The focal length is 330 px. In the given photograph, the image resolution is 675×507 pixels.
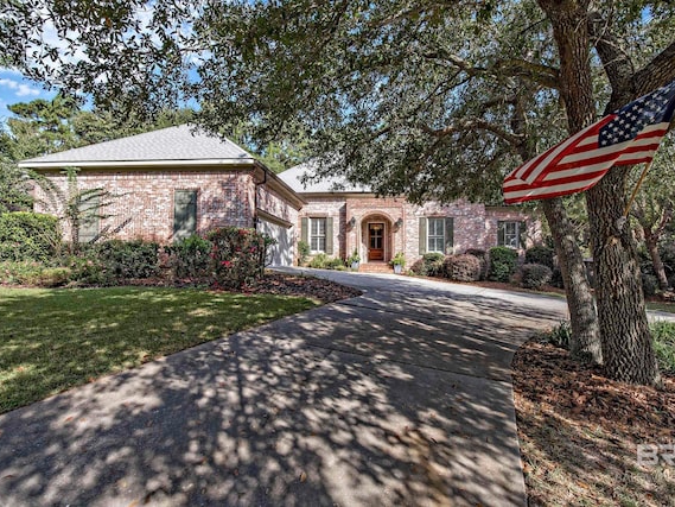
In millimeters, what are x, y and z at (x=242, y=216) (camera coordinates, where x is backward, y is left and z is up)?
(-11750, 3287, 1282)

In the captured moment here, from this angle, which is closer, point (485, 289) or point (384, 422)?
point (384, 422)

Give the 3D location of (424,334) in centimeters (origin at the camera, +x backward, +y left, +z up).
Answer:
(-498, -132, -122)

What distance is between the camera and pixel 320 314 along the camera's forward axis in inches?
234

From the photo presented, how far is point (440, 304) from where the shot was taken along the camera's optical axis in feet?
25.2

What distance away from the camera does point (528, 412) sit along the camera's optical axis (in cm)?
277

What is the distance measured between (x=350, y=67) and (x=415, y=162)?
2.33 meters

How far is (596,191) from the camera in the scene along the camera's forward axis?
3459 millimetres

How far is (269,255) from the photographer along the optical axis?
543 inches

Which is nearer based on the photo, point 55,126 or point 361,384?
point 361,384

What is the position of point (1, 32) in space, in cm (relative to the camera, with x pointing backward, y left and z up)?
(-343, 330, 218)

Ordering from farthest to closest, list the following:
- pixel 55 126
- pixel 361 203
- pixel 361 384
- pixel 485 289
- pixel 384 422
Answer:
pixel 55 126 → pixel 361 203 → pixel 485 289 → pixel 361 384 → pixel 384 422

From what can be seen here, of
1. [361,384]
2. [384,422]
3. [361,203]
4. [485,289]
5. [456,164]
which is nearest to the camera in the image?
[384,422]

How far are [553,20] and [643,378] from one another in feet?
12.5

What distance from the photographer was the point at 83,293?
7.51m

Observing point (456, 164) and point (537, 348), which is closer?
point (537, 348)

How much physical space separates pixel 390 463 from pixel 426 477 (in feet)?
0.74

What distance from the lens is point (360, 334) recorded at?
481cm

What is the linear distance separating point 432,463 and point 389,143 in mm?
5563

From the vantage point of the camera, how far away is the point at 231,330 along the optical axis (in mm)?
4721

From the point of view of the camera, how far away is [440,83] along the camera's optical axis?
5.28 meters

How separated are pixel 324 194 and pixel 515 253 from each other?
9.85m

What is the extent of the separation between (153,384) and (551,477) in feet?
10.3
